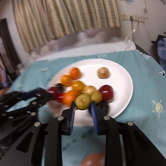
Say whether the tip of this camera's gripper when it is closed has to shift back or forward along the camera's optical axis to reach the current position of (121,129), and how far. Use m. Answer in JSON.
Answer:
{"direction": "back", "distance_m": 0.068}

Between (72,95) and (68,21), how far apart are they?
869 mm

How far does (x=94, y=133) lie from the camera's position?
0.138 metres

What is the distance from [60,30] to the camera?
2.284 ft

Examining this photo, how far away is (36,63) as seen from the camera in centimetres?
56.4

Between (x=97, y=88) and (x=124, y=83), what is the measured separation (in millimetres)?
82

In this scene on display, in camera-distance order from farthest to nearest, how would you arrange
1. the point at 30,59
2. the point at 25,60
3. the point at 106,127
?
the point at 30,59 > the point at 25,60 > the point at 106,127

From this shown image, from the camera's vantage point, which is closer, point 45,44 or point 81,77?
point 81,77

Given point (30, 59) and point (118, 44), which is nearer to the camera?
point (118, 44)

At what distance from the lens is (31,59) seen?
1.036 m

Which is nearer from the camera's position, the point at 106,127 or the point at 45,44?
the point at 106,127

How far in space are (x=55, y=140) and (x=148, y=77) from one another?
27.2 centimetres

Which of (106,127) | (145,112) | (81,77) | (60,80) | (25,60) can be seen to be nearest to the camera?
(106,127)

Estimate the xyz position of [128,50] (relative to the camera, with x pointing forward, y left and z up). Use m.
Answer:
(0.333, -0.234, 0.170)

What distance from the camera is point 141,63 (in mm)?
234

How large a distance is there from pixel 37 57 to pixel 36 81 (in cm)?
107.7

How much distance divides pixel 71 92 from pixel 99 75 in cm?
11.4

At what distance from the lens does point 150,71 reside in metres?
0.198

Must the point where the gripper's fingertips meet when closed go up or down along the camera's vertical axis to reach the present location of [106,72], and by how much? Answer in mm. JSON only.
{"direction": "up", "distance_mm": 69}

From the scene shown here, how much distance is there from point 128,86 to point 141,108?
6.6 cm

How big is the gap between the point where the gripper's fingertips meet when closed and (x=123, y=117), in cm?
9.6

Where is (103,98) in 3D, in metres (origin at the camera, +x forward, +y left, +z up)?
(0.169, -0.046, -0.035)

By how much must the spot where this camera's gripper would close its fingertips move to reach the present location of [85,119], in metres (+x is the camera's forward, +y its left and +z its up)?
(0.035, -0.004, -0.046)

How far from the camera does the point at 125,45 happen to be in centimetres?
40.0

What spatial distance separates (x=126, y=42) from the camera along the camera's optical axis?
42.8 cm

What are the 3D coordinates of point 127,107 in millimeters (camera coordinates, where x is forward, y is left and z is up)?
(158, -103, -57)

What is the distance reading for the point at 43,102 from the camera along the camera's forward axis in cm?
12.6
